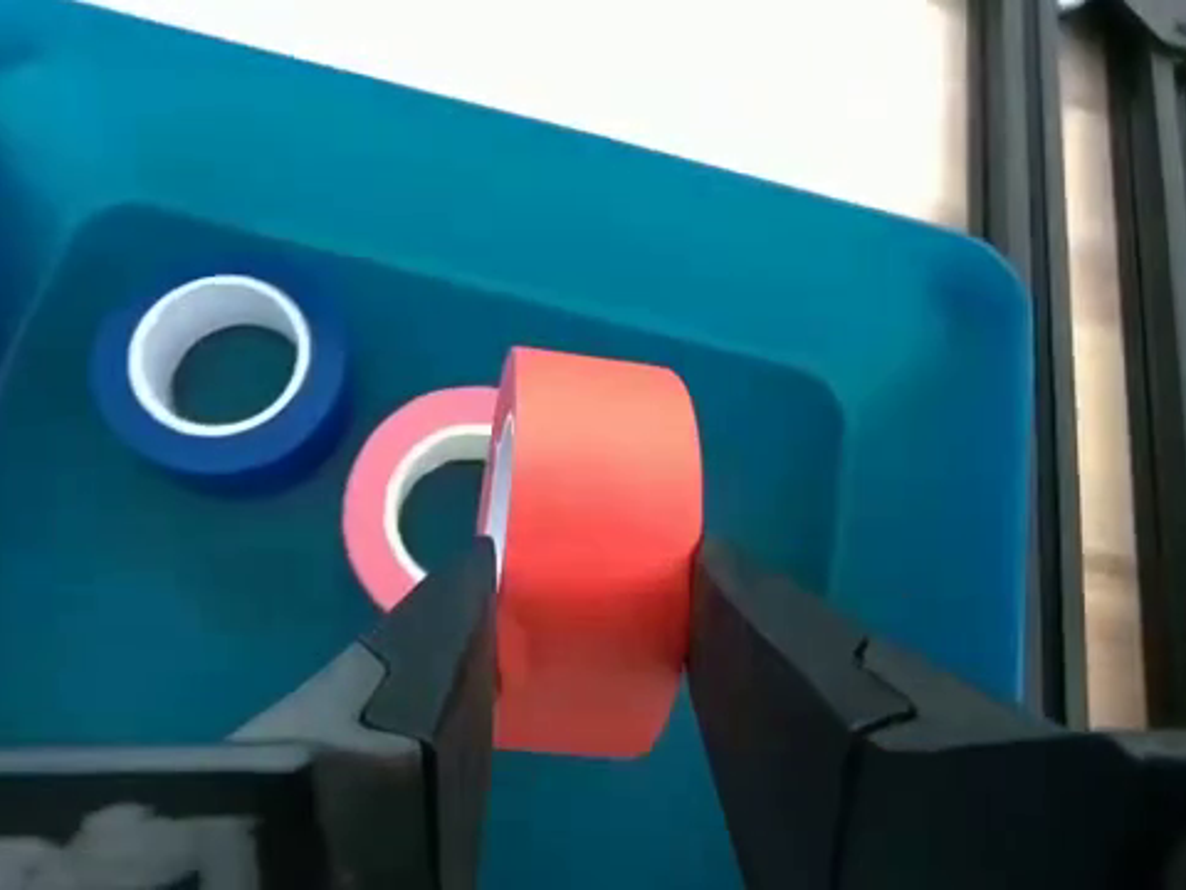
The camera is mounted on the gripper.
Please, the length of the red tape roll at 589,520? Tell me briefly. The object referred to as the red tape roll at 589,520 is roughly 5.3 cm long.
